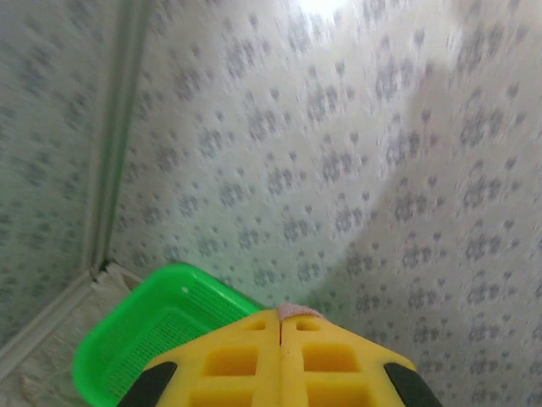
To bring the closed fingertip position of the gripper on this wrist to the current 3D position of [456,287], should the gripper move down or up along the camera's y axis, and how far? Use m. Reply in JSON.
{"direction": "down", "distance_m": 0.092}

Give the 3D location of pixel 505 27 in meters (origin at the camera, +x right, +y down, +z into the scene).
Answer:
(0.231, -0.177, 0.330)

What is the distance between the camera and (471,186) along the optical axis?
0.419m

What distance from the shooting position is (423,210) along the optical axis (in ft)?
1.487

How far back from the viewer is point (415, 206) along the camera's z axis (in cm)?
45.3

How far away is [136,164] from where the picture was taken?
1.795 feet

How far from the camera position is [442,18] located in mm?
338

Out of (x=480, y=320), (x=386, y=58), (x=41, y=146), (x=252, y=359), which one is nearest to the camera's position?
(x=252, y=359)

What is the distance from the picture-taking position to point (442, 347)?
57.0 centimetres

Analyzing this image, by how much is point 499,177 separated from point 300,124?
0.838 feet

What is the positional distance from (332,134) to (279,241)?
0.202m

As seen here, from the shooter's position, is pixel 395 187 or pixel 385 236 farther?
pixel 385 236

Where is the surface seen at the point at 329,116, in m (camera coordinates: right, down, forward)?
(0.069, -0.111, 0.421)

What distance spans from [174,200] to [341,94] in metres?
0.326

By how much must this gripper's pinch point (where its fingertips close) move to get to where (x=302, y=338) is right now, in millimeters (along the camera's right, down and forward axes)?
(5, -6, -21)

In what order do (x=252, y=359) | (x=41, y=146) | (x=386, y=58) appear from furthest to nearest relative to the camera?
1. (x=41, y=146)
2. (x=386, y=58)
3. (x=252, y=359)

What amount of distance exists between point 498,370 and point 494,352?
4.6 centimetres

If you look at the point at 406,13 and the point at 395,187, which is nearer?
the point at 406,13

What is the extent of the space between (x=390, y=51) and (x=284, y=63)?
12.2 cm

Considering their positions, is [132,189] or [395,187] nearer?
[395,187]

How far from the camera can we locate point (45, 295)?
57.8 cm

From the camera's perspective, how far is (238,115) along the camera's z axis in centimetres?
45.4

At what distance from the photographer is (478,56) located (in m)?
0.347

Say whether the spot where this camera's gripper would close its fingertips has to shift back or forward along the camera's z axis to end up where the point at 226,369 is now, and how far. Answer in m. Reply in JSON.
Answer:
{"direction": "back", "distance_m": 0.021}

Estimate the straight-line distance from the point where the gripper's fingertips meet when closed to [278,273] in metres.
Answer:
0.500

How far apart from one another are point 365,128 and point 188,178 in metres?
0.283

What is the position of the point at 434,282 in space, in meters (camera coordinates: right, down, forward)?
(0.246, 0.121, 0.508)
